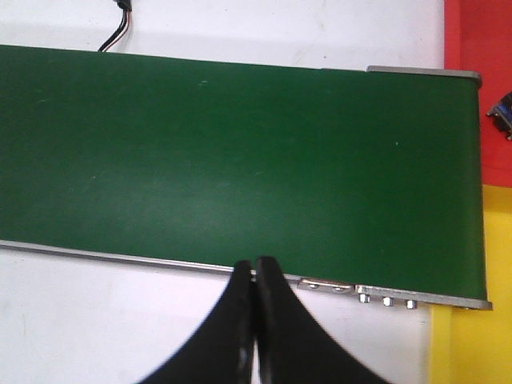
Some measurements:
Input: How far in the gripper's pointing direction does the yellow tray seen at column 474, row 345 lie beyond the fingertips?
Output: 0.131 m
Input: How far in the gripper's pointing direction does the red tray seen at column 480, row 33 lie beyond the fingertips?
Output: 0.297 m
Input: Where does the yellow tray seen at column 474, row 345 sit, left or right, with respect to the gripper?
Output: right
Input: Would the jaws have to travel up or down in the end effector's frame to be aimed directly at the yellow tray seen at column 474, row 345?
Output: down
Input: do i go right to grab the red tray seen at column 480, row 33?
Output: yes
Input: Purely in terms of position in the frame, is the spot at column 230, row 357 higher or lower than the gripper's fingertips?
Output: lower
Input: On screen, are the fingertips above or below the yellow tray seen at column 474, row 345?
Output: above
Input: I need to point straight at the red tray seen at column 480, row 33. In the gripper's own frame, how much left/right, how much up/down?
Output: right by 0.205 m, up by 0.072 m
